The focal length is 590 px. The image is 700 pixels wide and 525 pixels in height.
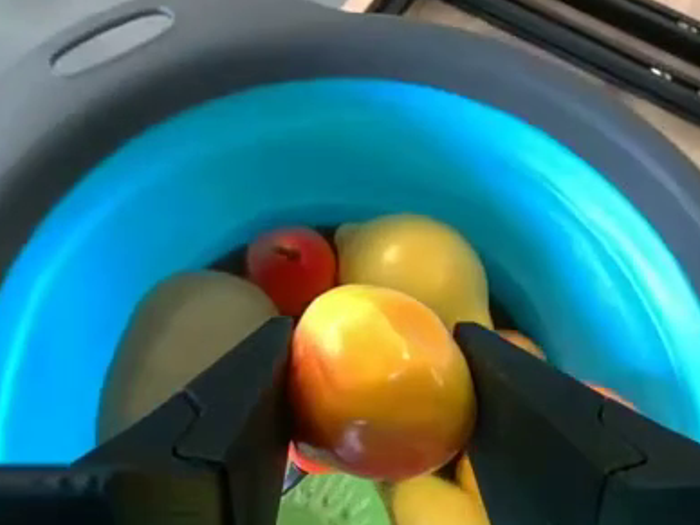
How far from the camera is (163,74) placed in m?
0.15

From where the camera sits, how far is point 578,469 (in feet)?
0.21

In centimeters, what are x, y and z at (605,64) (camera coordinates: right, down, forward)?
(18.6, -14.5, 43.3)

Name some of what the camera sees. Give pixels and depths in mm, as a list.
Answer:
- orange-yellow fruit (379, 379): 83 mm

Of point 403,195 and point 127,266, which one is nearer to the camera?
point 127,266

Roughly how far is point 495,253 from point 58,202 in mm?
126

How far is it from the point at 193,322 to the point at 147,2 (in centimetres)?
8.9

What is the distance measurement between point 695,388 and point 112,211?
15.7 cm

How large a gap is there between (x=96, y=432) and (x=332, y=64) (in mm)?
118

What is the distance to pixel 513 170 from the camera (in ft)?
0.56

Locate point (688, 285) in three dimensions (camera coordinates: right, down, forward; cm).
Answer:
(8.5, 0.6, 15.0)

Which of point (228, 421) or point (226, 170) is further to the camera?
point (226, 170)

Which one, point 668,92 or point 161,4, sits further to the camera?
point 668,92

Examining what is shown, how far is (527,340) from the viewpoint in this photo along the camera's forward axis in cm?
18.3

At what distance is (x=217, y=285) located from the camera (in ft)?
0.52

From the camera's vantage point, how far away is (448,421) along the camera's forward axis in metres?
0.09

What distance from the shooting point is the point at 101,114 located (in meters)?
0.14

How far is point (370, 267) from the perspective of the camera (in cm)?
17.6
